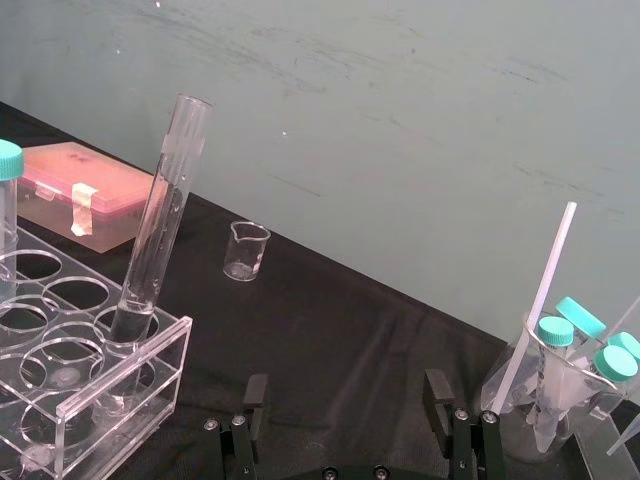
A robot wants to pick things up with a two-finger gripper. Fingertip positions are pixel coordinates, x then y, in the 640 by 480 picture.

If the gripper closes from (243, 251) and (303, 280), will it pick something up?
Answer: No

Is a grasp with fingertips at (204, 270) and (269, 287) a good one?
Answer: No

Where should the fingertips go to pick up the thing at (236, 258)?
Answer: [[213, 248], [272, 263]]

